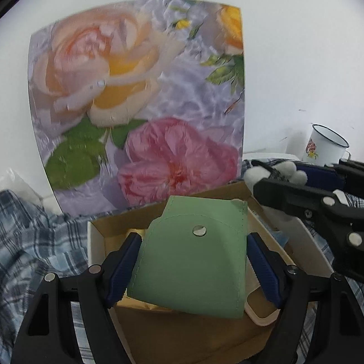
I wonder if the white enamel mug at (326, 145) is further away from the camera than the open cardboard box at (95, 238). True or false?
true
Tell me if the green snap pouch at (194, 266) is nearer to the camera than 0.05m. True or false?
false
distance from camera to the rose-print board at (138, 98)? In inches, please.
7
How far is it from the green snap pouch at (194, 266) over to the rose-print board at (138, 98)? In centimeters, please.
18
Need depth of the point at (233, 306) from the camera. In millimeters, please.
71
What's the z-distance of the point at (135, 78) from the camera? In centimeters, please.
17
